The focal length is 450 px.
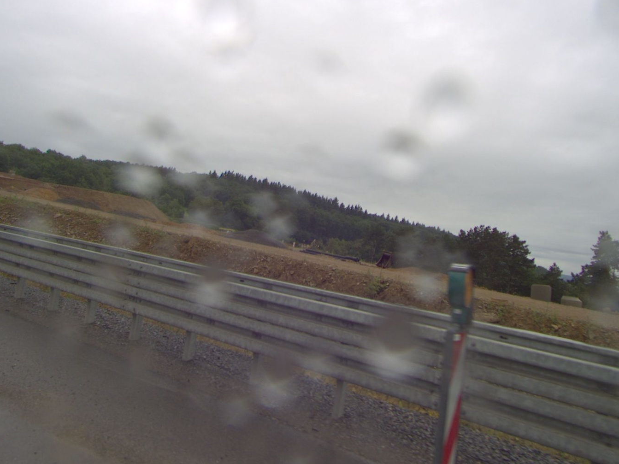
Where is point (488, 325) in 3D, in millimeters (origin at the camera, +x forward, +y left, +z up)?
(3538, -1385, -704)

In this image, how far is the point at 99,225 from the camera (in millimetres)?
19561

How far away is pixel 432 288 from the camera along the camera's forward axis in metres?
12.2

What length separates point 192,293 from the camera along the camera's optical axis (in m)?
5.14

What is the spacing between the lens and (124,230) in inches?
694

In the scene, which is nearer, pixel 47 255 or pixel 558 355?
pixel 47 255

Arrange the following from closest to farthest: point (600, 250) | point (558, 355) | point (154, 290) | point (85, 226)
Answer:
point (154, 290)
point (558, 355)
point (85, 226)
point (600, 250)

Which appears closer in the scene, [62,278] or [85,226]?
[62,278]

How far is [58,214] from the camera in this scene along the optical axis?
21.0 m

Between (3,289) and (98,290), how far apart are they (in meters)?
3.19

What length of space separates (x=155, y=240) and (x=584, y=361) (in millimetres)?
14181

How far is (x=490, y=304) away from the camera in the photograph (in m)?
11.3

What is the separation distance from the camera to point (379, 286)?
1272cm

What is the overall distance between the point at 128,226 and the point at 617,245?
78.2m

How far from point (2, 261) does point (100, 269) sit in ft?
9.36

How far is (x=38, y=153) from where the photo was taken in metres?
12.5

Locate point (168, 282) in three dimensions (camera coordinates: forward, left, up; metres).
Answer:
(5.45, 1.71, -0.59)

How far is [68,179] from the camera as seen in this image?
42.1 ft

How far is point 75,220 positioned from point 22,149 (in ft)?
28.5

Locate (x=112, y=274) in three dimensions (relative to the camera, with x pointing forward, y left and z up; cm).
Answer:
(589, 257, -54)

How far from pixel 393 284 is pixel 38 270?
8.70 meters

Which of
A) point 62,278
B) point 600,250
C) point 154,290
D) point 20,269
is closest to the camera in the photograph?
point 154,290

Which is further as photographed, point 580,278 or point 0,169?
point 580,278
